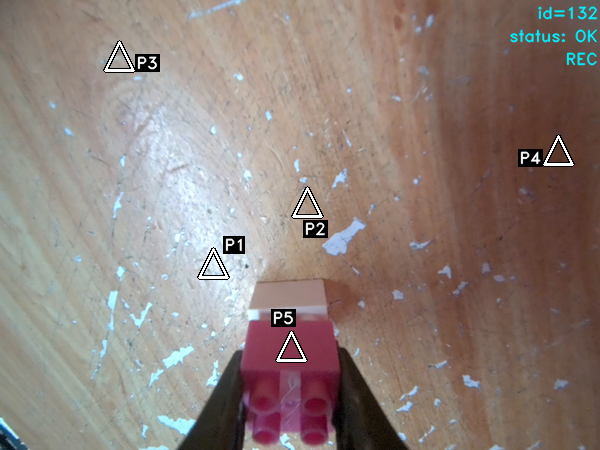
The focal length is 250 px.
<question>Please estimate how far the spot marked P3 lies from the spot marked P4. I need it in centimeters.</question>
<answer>16.9 centimetres</answer>
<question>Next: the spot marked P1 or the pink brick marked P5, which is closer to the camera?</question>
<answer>the pink brick marked P5</answer>
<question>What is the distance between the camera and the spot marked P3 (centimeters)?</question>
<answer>8.9 centimetres</answer>
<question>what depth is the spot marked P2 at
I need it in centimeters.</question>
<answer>10.6 centimetres</answer>
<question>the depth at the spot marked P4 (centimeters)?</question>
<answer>9.9 centimetres</answer>
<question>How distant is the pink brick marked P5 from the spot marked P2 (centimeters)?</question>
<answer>5.2 centimetres</answer>
